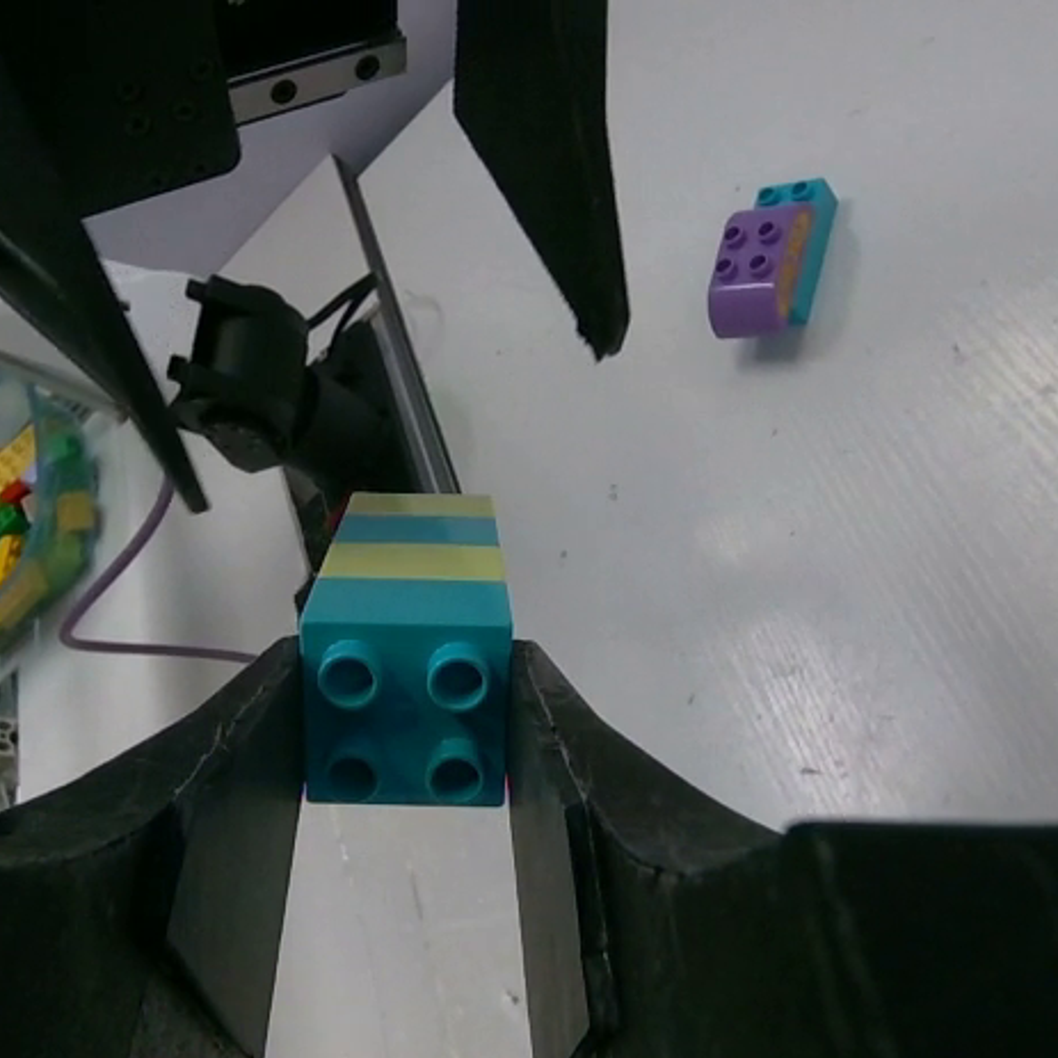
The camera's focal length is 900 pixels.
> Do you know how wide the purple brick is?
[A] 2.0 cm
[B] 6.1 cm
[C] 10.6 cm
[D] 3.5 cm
[D] 3.5 cm
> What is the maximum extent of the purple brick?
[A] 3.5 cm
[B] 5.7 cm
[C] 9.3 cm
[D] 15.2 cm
[B] 5.7 cm
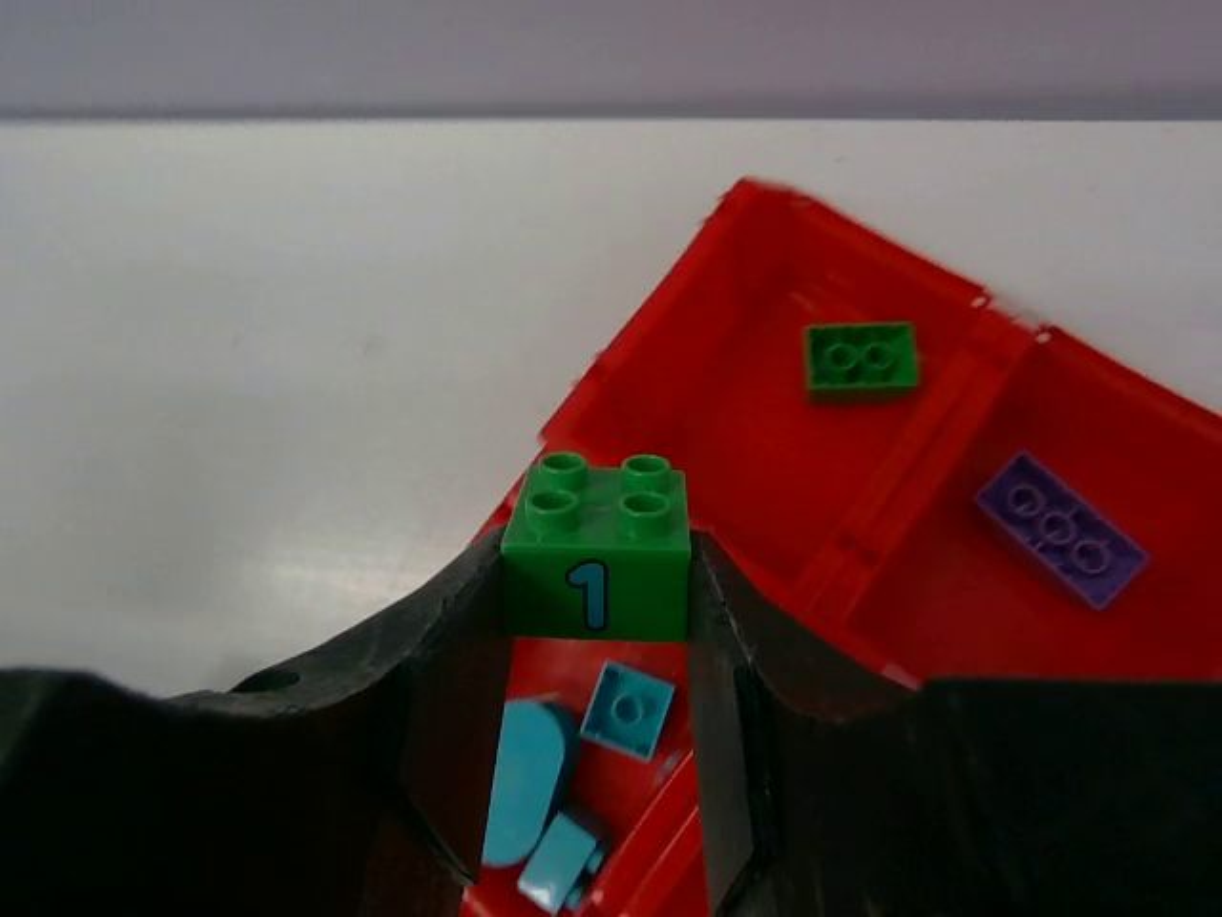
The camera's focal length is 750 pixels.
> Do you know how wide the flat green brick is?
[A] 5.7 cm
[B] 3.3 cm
[B] 3.3 cm
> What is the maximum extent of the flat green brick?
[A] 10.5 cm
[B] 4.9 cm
[B] 4.9 cm
